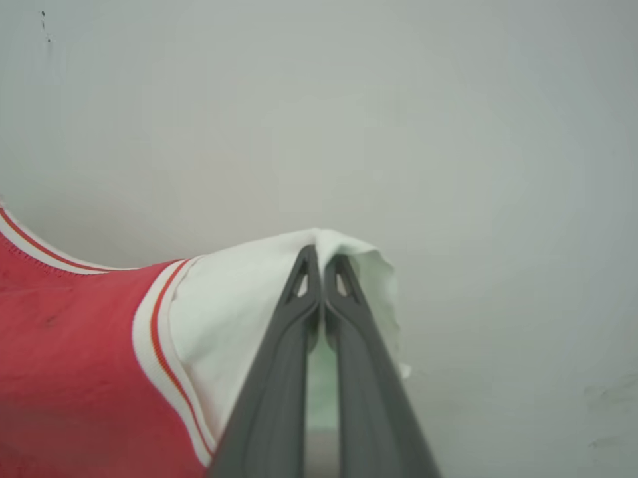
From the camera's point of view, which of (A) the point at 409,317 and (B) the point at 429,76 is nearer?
(B) the point at 429,76

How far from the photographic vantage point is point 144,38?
0.30 meters

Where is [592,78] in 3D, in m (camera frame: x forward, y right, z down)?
(0.266, 0.236, -0.138)

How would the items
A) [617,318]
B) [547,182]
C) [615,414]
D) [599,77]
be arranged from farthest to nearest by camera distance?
[615,414] > [617,318] > [547,182] > [599,77]

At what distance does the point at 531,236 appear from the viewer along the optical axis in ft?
1.11

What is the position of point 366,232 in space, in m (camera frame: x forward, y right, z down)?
(0.353, 0.052, -0.008)

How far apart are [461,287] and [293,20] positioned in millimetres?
321

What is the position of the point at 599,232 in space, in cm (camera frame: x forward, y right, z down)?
(32.9, 29.3, -0.7)

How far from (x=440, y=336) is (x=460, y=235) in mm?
130

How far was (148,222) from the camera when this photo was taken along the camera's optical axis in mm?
371

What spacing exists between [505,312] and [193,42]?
43.5cm

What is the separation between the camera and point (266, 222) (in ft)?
1.18

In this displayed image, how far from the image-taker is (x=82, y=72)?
319 millimetres

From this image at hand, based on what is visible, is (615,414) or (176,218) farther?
(615,414)

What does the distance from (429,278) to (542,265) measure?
0.397 feet

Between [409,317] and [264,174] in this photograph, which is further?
[409,317]

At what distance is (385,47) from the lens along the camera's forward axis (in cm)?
28.8

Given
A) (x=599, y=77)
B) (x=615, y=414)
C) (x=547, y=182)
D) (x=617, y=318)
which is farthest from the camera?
(x=615, y=414)

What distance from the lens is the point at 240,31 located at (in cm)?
29.4

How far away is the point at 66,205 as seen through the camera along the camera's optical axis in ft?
1.22

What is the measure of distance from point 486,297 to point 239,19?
0.38 metres

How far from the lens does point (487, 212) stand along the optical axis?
0.33 m

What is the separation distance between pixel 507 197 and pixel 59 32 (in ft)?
1.57
